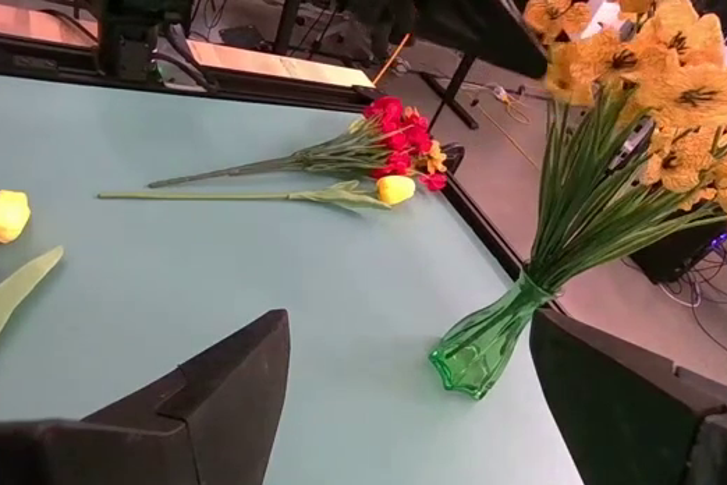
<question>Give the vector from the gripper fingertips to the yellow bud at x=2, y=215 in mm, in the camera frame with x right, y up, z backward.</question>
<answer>(-271, 42, -201)</answer>
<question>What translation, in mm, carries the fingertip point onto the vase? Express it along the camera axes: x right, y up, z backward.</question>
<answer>(64, -67, -255)</answer>
